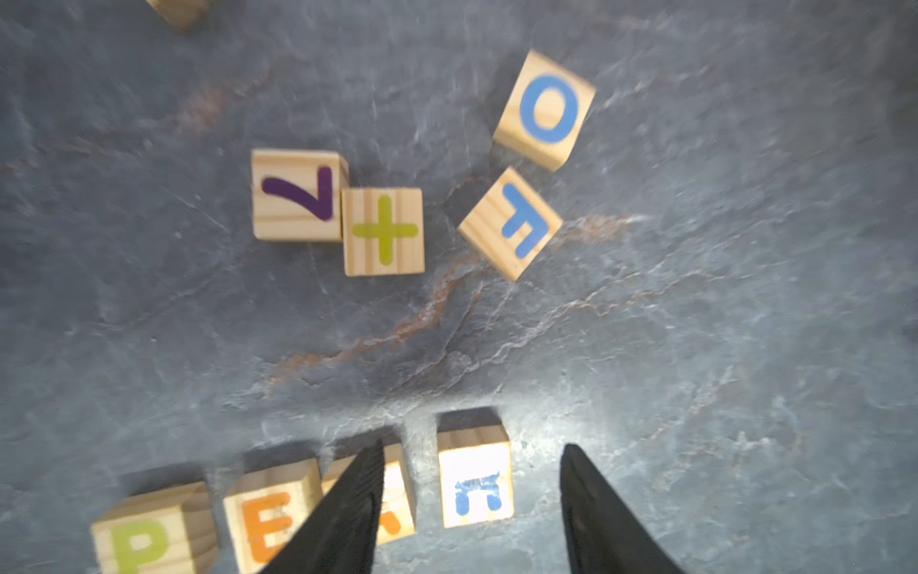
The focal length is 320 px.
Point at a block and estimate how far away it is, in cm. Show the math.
Location: (540, 124)
Edges: (509, 97), (581, 127)
Span in the image = sqrt((581 - 509)^2 + (127 - 97)^2) = 78 px
Real span: about 3.0 cm
Depth = focal length * real span / span in the image = 320 * 3.0 / 78 = 12.3 cm
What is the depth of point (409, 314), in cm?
13.5
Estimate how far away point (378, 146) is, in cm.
12.9
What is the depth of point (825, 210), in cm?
15.4
